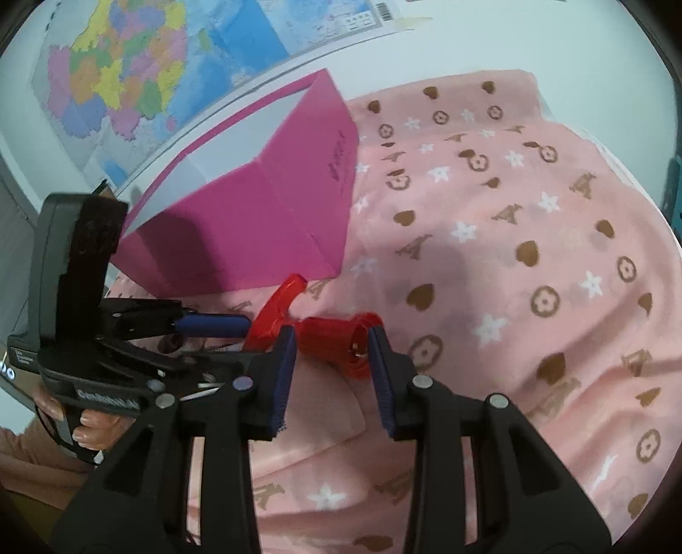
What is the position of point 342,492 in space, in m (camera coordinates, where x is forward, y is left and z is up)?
(0.104, -0.006, -0.121)

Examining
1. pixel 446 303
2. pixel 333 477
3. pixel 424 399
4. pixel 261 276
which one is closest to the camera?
pixel 424 399

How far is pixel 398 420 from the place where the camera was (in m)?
0.065

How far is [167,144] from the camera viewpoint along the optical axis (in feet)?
1.371

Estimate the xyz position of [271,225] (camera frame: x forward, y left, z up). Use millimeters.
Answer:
(161, 38, 28)

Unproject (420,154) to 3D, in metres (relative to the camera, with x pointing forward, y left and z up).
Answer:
(0.256, -0.097, 0.126)

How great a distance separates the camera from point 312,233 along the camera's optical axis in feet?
0.551

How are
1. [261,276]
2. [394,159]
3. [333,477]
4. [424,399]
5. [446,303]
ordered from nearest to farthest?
1. [424,399]
2. [333,477]
3. [446,303]
4. [261,276]
5. [394,159]

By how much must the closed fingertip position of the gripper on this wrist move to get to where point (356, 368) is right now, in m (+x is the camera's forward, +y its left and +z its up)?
(0.003, -0.012, -0.016)

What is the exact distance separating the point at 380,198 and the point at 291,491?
233mm

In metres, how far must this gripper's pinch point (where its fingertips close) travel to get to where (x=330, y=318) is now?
0.048

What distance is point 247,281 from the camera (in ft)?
0.731

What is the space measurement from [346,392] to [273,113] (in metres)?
0.350

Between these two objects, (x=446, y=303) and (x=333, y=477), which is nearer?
(x=333, y=477)

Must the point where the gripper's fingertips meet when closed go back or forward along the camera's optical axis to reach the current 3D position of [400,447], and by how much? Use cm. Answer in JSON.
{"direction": "back", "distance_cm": 2.0}

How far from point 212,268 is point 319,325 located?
0.414 feet

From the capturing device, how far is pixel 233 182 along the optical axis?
0.443 feet

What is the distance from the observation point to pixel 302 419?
0.130m

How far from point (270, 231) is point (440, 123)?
0.271m

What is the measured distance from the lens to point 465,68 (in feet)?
0.776

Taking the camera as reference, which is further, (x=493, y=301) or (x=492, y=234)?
(x=492, y=234)

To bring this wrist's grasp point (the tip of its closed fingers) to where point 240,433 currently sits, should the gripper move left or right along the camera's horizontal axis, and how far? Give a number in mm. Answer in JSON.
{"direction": "left", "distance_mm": 26}

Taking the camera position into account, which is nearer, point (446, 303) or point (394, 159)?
point (446, 303)

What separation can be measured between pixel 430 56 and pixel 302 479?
444 mm

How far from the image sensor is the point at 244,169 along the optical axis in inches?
5.01

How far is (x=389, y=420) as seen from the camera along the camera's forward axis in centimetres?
6.9

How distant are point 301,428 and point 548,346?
0.146 meters
